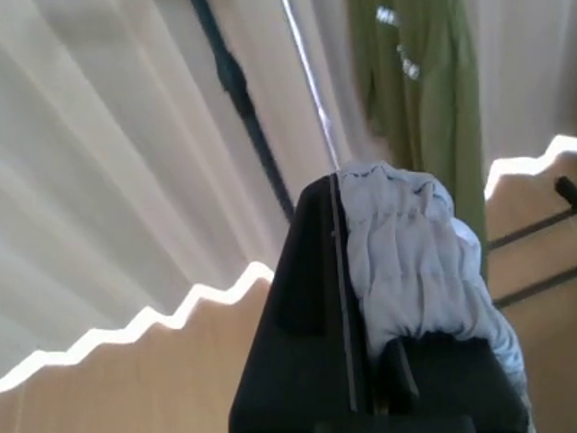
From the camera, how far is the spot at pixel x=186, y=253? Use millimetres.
Approx. 1195 mm
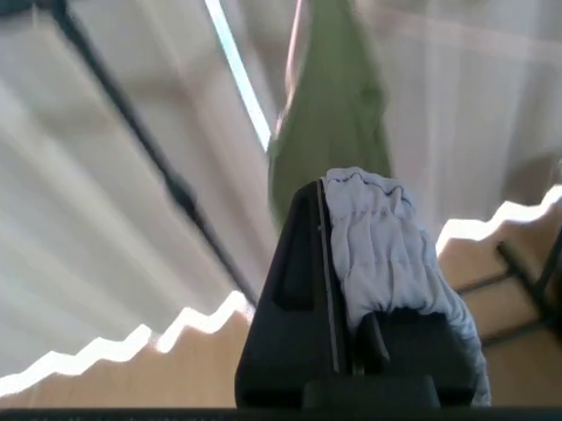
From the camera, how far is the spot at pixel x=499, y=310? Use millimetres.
Approx. 1086 mm
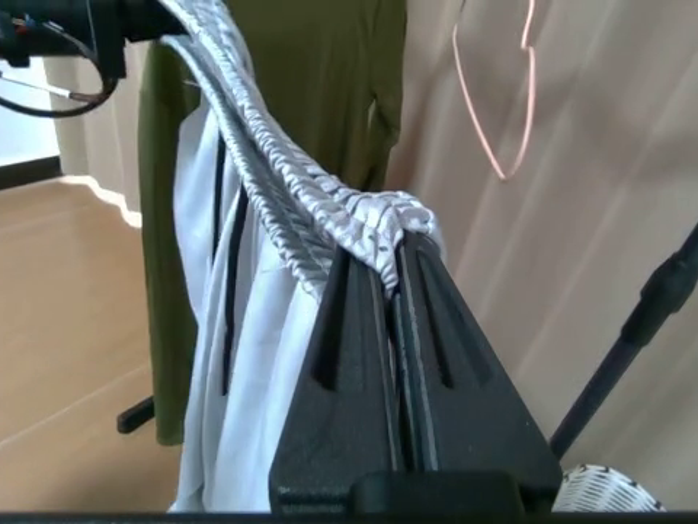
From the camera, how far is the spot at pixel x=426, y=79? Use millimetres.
Approx. 705 mm
